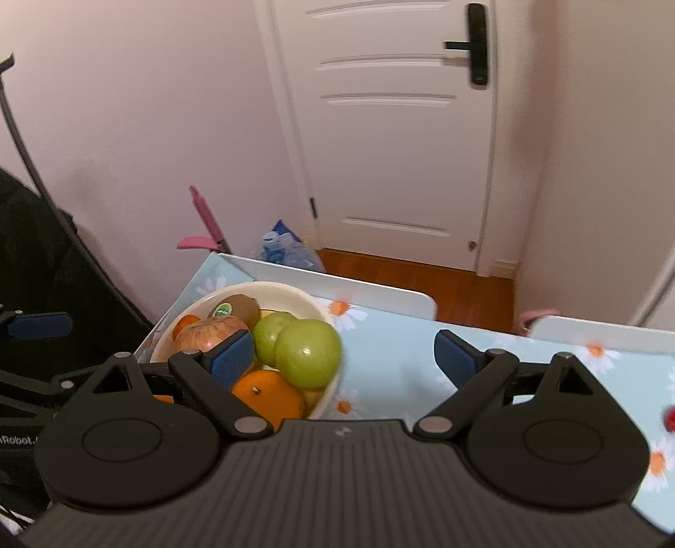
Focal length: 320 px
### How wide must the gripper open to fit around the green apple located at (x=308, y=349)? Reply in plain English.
I'd say 5.2 cm.

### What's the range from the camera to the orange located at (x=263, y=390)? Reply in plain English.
Somewhere near 22.2 cm.

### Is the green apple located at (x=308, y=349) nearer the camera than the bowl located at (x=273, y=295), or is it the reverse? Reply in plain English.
The green apple is in front.

